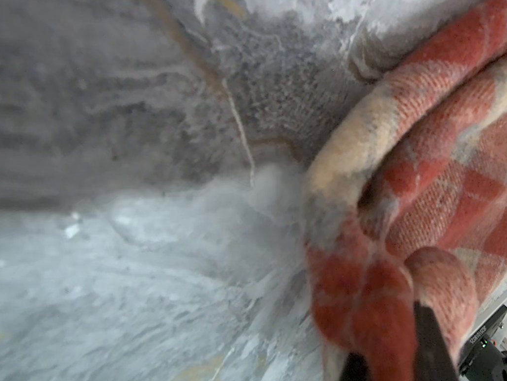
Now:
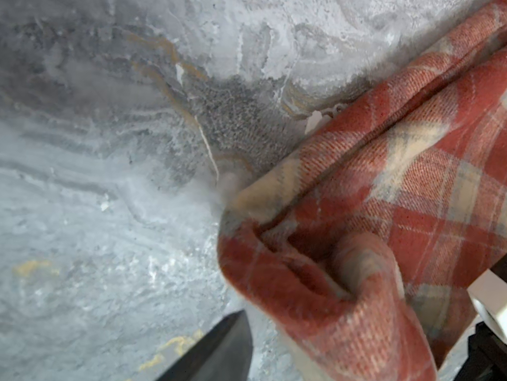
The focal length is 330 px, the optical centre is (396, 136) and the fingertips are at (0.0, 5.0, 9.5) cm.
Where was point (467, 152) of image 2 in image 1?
out of view
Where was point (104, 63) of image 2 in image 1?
out of view
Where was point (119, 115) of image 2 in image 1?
[87, 77]
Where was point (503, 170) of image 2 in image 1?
out of view
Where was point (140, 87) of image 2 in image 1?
[126, 25]
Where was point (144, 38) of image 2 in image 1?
out of view
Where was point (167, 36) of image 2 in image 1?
out of view
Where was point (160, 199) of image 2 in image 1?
[166, 210]
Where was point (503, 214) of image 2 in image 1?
out of view
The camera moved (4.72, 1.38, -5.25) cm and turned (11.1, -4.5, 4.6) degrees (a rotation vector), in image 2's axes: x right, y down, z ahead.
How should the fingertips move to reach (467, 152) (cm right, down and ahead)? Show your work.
Same point in image 1: out of view, so can't triangulate
Estimated depth ~ 25.0 cm
Right of the camera = (x - centre x) * depth / focal length = (467 - 396) * 25.0 / 330 = 5.4 cm
Down from the camera = (y - centre y) * depth / focal length = (152 - 136) * 25.0 / 330 = 1.2 cm
From the fingertips = (right, down, depth) - fingertips = (5.4, 1.2, 25.0) - (0.0, 5.0, 9.5) = (5.4, -3.8, 15.5) cm
Between the fingers? no
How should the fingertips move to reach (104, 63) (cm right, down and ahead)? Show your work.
Same point in image 1: out of view, so can't triangulate
Estimated depth ~ 11.2 cm
Right of the camera ~ -9.9 cm
Down from the camera ~ -2.3 cm
From the fingertips = (right, down, depth) - fingertips = (-9.9, -2.3, 11.2) - (0.0, 5.0, 9.5) = (-9.9, -7.3, 1.7) cm
Between the fingers? no
